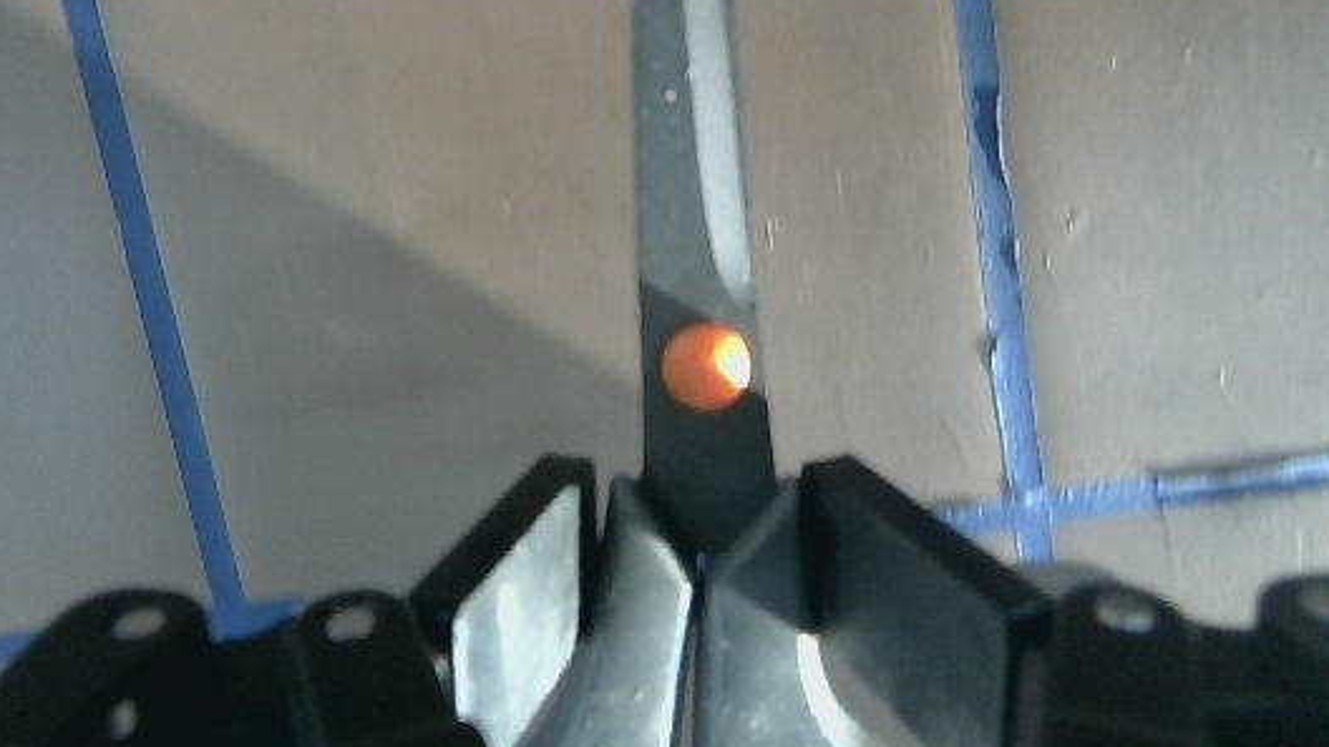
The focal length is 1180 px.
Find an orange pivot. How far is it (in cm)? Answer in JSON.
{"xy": [708, 353], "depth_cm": 14.0}
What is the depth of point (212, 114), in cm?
32.4
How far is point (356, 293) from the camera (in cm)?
33.3
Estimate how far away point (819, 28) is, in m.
0.312
